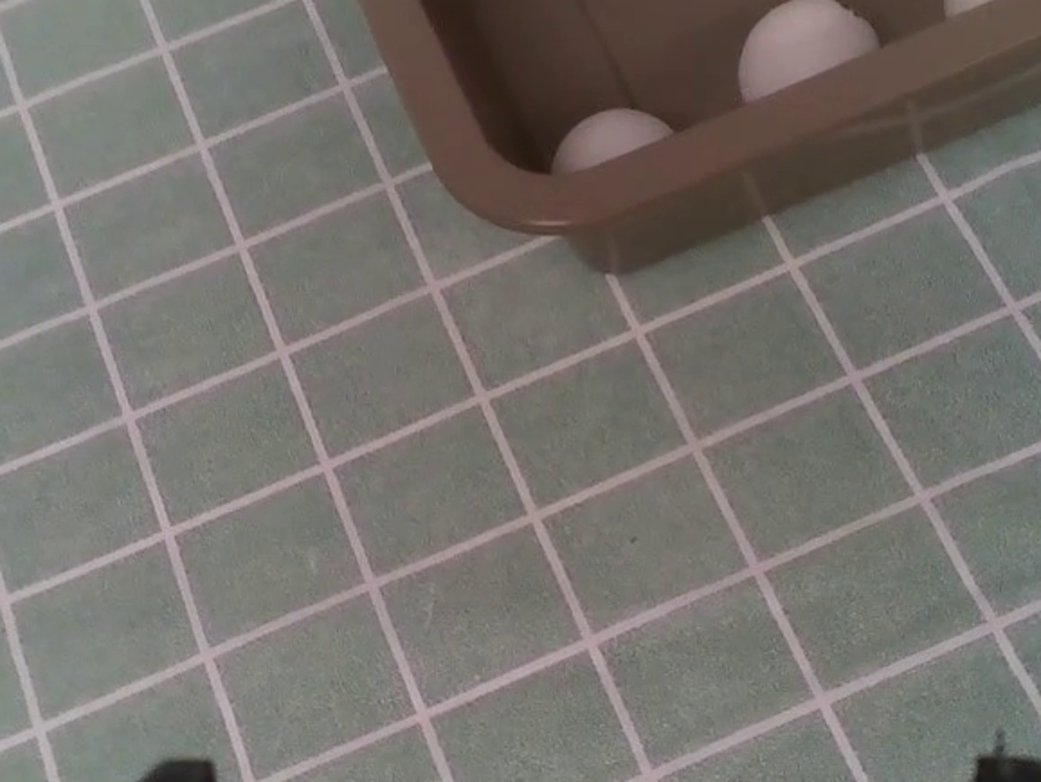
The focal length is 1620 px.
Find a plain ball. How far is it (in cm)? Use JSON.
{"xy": [807, 36], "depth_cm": 44.1}
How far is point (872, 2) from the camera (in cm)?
48.7
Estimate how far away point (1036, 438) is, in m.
0.43
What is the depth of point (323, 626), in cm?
43.7
